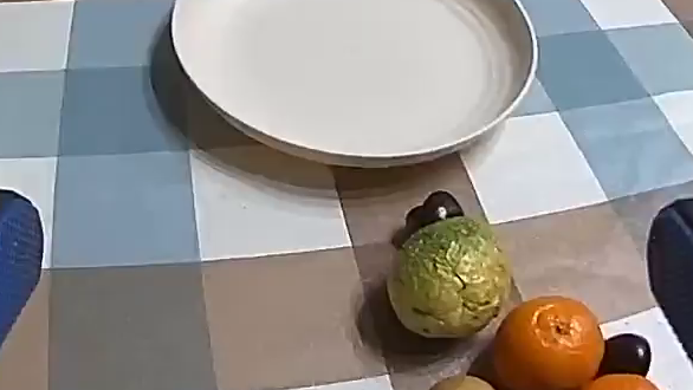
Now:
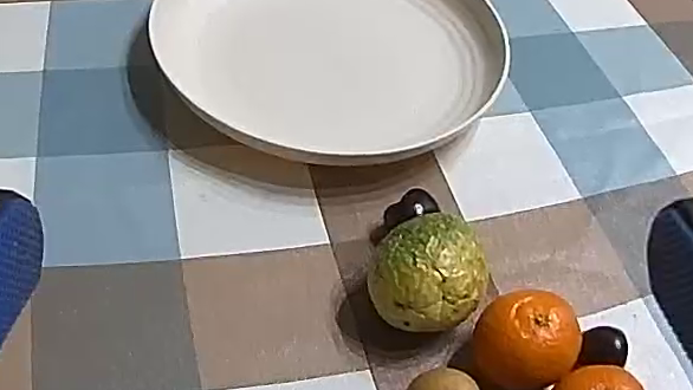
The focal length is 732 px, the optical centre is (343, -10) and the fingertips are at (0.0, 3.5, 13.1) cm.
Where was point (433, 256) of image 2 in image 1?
[454, 261]
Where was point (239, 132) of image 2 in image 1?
[261, 133]
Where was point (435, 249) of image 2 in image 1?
[456, 255]
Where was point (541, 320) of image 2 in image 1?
[562, 328]
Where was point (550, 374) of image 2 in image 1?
[570, 382]
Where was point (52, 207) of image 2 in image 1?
[69, 208]
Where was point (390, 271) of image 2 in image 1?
[410, 276]
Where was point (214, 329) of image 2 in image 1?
[232, 332]
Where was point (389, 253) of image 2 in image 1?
[410, 258]
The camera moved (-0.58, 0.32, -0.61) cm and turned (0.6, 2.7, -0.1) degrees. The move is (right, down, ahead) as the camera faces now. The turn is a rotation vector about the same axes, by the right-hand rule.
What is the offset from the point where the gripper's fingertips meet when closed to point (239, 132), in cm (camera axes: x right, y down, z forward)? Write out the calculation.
In image 1: (261, 133)
Lens distortion: too large to triangulate
Depth by eye ≈ 36.4 cm
Right of the camera ≈ -5.3 cm
Down from the camera ≈ 7.2 cm
Offset = (right, down, depth) − fingertips = (-5.3, 7.2, 36.4) − (0.0, 3.5, 13.1) = (-5.3, 3.7, 23.3) cm
If I closed now, would that point be between the fingertips? no
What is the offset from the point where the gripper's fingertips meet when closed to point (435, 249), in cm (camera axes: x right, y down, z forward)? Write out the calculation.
In image 1: (456, 255)
Lens distortion: too large to triangulate
Depth by eye ≈ 29.3 cm
Right of the camera ≈ 3.9 cm
Down from the camera ≈ 10.9 cm
Offset = (right, down, depth) − fingertips = (3.9, 10.9, 29.3) − (0.0, 3.5, 13.1) = (3.9, 7.4, 16.2) cm
If I closed now, would that point be between the fingertips? no
